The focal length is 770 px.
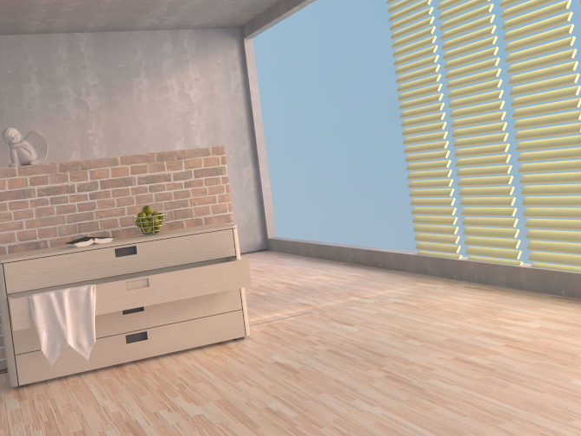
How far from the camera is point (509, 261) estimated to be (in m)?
4.62

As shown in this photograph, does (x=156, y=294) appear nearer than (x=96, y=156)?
Yes

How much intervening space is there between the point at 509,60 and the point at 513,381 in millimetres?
2161

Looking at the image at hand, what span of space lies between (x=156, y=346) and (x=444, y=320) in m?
1.47

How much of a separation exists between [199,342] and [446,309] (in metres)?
1.35

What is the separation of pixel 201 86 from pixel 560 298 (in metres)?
5.14

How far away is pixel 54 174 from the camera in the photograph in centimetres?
421

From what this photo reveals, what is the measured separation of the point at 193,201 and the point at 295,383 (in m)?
1.62

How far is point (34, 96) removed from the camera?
7.63m

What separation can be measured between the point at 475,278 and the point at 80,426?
2765 mm

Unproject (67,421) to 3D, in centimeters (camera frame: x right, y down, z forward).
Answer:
(-87, 79, 311)

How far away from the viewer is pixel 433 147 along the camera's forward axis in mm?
5191

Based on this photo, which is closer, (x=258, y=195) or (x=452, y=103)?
(x=452, y=103)

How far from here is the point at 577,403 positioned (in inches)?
98.2

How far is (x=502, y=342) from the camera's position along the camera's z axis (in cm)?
338

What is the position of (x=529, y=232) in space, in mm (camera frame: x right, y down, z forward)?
(1395, 85, 4400)

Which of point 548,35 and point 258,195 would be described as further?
point 258,195

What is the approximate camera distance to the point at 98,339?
12.7 ft

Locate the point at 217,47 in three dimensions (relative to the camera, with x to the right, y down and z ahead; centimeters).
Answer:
(-79, -185, 831)

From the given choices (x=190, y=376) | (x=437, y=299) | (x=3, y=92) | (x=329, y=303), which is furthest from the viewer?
(x=3, y=92)

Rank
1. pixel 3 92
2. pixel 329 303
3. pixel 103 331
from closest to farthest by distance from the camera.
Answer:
1. pixel 103 331
2. pixel 329 303
3. pixel 3 92

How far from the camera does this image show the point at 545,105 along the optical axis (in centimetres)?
412

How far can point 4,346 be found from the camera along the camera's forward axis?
3.98m
